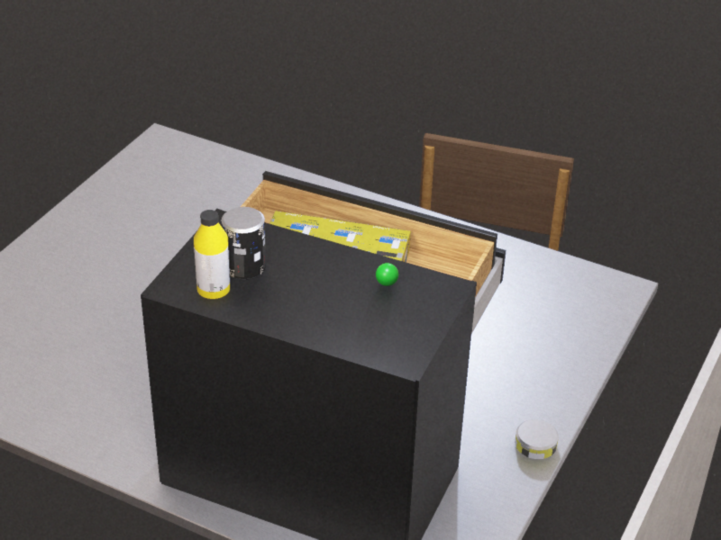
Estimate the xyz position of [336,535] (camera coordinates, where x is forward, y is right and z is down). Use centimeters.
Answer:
(249.5, -4.4, 48.9)

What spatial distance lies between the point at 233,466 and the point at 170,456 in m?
0.139

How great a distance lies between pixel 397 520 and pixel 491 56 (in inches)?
146.52

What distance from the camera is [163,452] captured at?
256.2 cm

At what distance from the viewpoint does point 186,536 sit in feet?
12.238

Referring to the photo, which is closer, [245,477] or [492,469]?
[245,477]

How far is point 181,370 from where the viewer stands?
7.872ft

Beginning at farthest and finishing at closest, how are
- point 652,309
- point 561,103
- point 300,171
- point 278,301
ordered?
1. point 561,103
2. point 652,309
3. point 300,171
4. point 278,301

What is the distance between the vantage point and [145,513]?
379.2 centimetres

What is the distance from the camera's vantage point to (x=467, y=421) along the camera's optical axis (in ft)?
9.106

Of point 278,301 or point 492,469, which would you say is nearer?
point 278,301

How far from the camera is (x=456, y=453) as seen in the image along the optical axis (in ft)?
8.595

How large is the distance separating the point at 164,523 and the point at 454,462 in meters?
1.392

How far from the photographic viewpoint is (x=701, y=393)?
261.2cm

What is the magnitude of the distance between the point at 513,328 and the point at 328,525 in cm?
73.7

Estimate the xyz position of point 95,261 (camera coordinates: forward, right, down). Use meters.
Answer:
(3.157, -0.619, -0.020)

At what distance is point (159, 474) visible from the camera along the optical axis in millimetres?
2616
